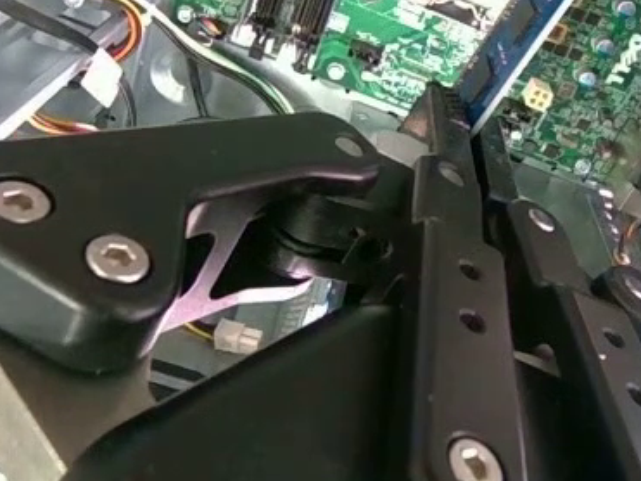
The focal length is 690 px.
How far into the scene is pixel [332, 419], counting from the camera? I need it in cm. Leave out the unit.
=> 7.4
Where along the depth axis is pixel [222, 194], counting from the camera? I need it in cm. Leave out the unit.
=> 9.4
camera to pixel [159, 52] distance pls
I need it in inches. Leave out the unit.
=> 13.1
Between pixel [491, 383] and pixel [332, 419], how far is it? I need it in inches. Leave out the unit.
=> 0.7
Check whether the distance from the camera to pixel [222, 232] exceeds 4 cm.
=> Yes
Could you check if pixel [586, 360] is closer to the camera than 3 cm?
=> No
